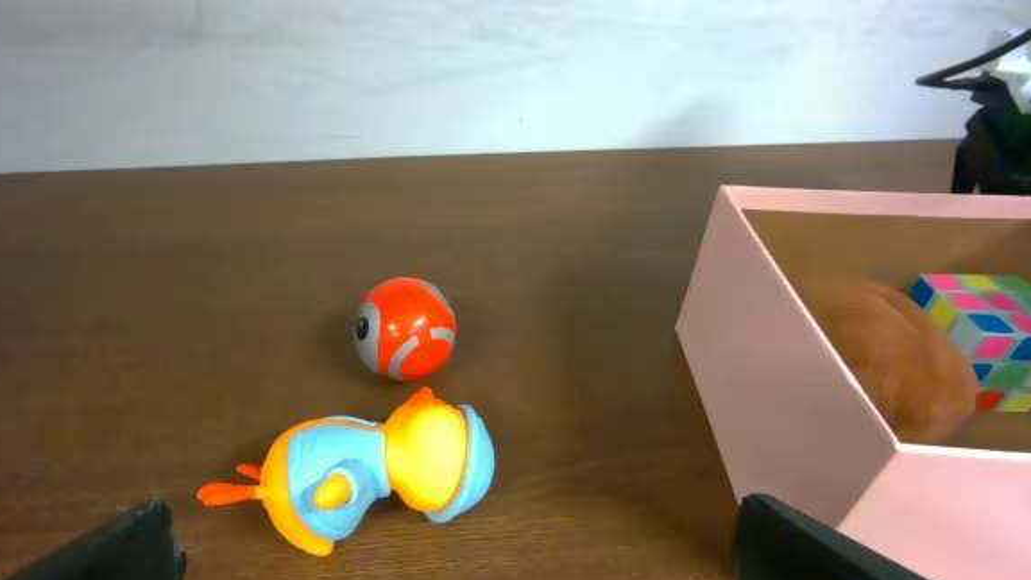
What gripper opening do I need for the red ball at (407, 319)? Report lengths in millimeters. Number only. 55
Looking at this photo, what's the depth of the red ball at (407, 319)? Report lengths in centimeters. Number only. 31.1
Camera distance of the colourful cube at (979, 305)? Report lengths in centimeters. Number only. 31.0
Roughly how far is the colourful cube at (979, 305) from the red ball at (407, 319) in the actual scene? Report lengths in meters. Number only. 0.308
